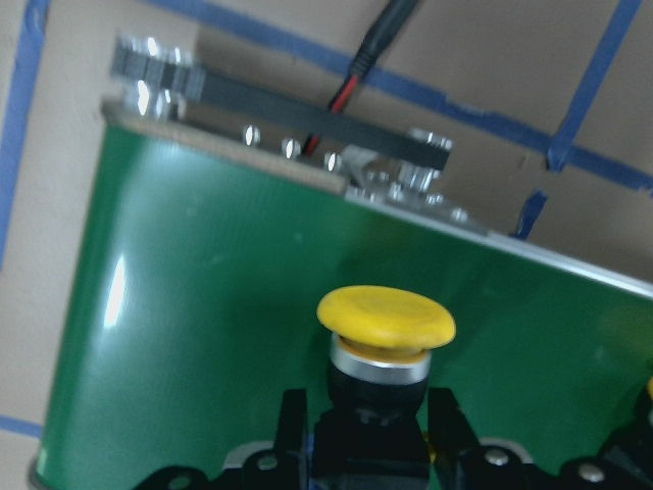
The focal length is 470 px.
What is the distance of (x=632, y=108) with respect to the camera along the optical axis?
0.795 feet

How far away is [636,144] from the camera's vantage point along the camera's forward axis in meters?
0.248

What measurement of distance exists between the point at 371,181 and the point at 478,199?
8.1cm

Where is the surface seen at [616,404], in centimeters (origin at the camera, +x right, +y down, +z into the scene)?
(12.4, 6.8, 20.3)

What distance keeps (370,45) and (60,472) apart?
0.740ft

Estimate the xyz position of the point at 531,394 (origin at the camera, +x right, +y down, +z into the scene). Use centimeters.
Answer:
(8.4, 6.2, 19.7)

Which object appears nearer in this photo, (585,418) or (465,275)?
(465,275)

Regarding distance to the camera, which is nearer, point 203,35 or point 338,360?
point 338,360

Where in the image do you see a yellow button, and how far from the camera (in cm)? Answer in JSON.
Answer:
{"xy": [386, 319], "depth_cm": 14.0}

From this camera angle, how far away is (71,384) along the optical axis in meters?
0.180

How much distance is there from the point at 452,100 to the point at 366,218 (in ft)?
0.335

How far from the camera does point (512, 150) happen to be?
0.796 ft

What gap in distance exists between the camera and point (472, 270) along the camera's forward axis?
0.174 meters

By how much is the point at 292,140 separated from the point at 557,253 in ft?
0.501

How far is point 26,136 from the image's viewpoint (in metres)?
0.219

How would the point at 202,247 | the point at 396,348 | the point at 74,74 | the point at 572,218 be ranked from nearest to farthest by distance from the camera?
the point at 396,348 → the point at 202,247 → the point at 74,74 → the point at 572,218

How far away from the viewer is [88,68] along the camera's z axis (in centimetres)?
21.3

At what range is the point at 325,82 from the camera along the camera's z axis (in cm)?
22.4
